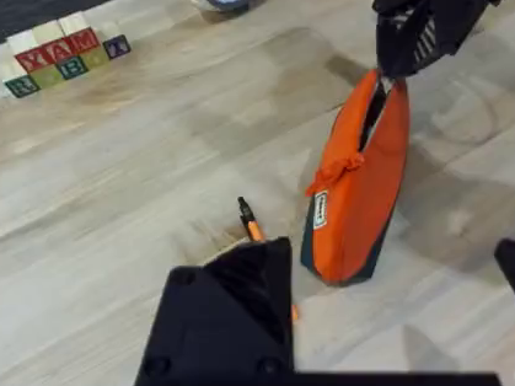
Q: How long would the orange bag at (353,191) be if I held it up to a ruler?
A: 8 inches
Q: the orange bag at (353,191) how wide
A: 3 inches
Q: dist the white label at (320,198) to the orange bag at (353,191)?
A: 2 inches
